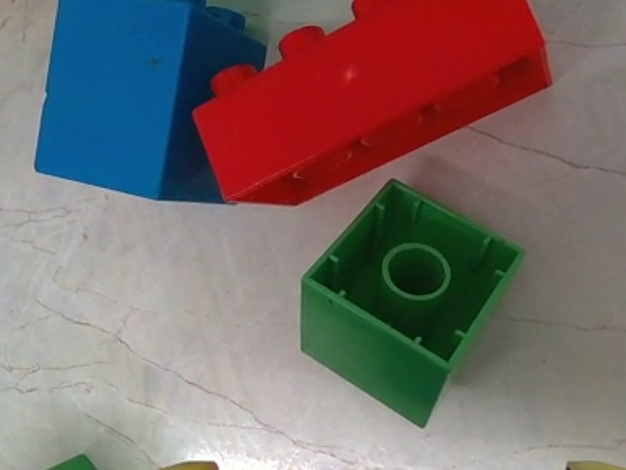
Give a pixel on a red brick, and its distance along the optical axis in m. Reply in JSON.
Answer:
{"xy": [373, 75], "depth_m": 0.110}

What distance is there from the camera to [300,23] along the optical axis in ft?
0.491

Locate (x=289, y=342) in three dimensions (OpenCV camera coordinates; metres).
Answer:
(-0.005, 0.026, 0.152)

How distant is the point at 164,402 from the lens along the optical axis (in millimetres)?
166

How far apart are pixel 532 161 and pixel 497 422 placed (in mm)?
56

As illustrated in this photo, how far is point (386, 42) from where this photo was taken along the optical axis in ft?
0.357

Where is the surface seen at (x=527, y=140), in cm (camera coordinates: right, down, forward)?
(4.5, -2.0, 12.9)

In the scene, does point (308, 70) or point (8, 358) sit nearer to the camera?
point (308, 70)

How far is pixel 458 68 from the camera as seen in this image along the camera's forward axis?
0.104 metres

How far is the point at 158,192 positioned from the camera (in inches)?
5.04

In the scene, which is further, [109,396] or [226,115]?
[109,396]

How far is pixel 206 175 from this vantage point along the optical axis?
0.457ft

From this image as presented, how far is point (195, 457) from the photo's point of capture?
16.3cm

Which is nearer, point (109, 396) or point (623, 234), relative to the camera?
point (623, 234)

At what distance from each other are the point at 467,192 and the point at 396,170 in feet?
0.055

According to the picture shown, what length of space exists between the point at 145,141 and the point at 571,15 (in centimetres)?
8.9

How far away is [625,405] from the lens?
122 mm

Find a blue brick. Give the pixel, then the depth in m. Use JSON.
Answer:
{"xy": [138, 91], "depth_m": 0.129}

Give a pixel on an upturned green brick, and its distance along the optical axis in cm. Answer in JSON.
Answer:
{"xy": [406, 294], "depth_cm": 11.6}

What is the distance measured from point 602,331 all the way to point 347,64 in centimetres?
7.3
